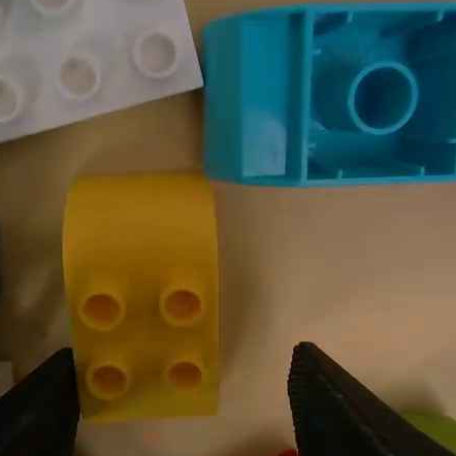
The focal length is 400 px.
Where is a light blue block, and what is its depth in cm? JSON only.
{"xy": [259, 98], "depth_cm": 7.6}
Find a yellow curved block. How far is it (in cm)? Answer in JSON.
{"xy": [140, 210], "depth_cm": 8.5}
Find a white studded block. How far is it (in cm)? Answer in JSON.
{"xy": [2, 88], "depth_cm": 8.1}
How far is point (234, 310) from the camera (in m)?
0.11
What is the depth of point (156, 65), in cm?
8.2
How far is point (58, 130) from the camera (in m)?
0.10
